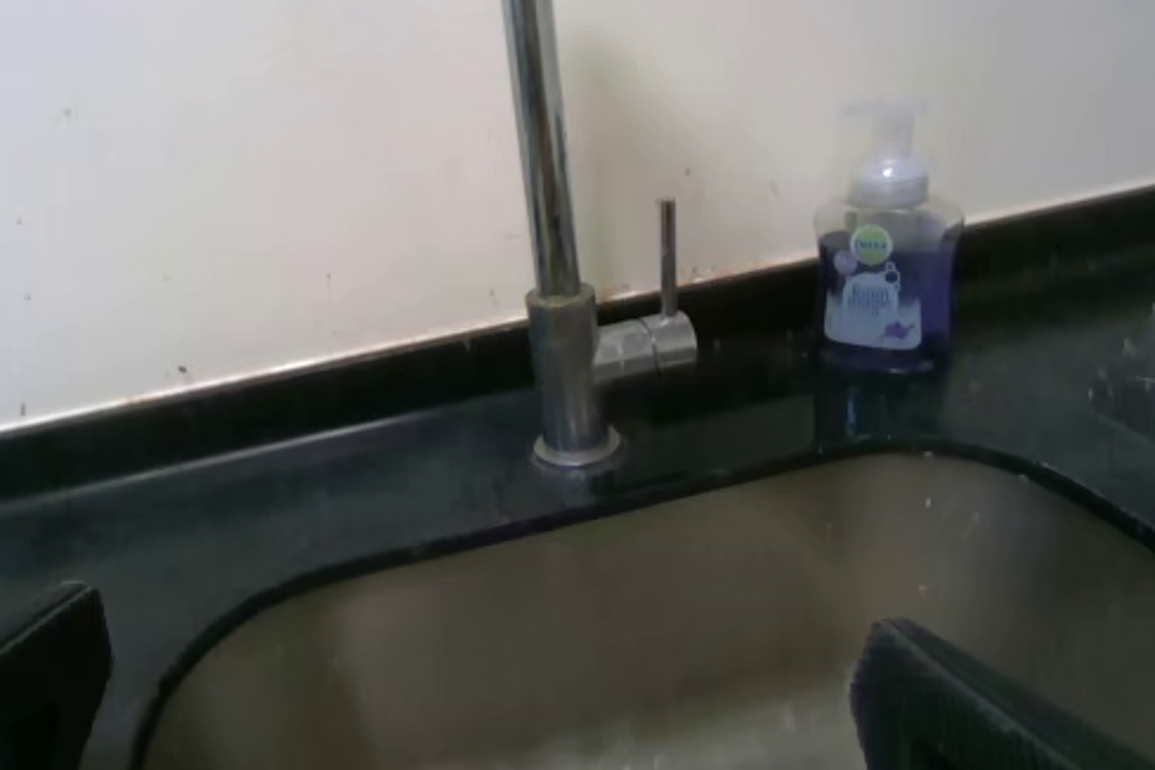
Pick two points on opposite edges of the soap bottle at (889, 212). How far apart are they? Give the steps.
Real span ≈ 16.9 cm
Opposite edges: (889, 105), (889, 372)
Span in the image = 372 - 105 = 267 px
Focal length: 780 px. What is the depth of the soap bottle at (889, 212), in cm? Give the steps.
Distance = focal length × real span / span in the image = 780 × 16.9 / 267 = 49.4 cm
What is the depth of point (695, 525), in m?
0.421
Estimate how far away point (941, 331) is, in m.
0.497
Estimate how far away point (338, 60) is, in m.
0.446
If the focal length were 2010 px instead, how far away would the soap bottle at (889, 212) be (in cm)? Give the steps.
Distance = focal length × real span / span in the image = 2010 × 16.9 / 267 = 127.2 cm
